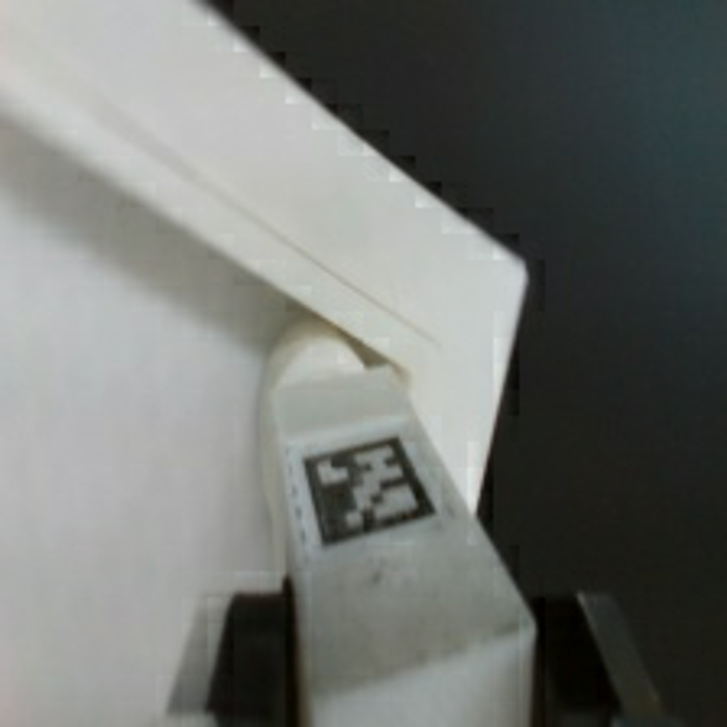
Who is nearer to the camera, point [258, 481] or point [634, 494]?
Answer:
point [258, 481]
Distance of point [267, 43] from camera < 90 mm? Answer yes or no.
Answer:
no
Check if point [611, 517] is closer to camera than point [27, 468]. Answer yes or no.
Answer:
no
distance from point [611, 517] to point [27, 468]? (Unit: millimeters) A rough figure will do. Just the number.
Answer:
193
